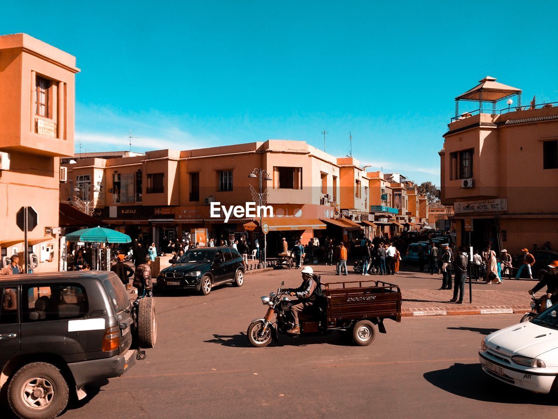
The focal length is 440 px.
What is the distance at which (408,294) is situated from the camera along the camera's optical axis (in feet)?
50.2

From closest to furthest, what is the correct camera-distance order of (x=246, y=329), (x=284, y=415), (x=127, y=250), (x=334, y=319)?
(x=284, y=415) → (x=334, y=319) → (x=246, y=329) → (x=127, y=250)

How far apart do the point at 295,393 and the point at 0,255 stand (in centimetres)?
1208

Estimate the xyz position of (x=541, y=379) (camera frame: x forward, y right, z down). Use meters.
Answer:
(5.46, 3.23, 2.09)

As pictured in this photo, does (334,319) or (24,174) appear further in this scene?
(24,174)

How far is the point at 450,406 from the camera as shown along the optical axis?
562 centimetres

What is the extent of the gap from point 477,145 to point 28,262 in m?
23.5

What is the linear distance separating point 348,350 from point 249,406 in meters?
3.29

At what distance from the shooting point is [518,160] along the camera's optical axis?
25.0m

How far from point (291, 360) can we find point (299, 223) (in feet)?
80.3

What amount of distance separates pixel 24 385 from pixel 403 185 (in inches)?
2571

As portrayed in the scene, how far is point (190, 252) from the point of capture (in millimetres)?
17297

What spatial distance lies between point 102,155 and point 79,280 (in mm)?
48095

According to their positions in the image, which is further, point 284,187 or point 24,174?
point 284,187

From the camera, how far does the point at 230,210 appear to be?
33.0 metres

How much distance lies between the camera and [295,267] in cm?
2675

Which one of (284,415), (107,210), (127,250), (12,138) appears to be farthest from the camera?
(107,210)

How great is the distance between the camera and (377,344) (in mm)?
8906

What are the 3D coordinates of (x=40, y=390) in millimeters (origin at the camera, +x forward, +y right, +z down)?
(5254, -2821, 2139)

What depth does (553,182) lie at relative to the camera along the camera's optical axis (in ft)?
79.2

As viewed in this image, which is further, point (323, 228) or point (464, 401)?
point (323, 228)

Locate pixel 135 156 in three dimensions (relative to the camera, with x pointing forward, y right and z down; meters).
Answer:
(38.22, -12.33, -4.52)

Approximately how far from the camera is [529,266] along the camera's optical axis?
2125 cm
